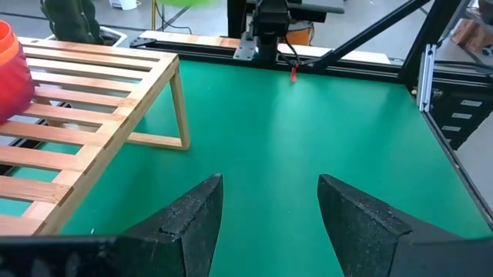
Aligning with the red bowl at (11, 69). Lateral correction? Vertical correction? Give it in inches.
left: 8.2 inches and up: 1.6 inches
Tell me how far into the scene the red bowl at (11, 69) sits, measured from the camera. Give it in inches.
8.2 inches
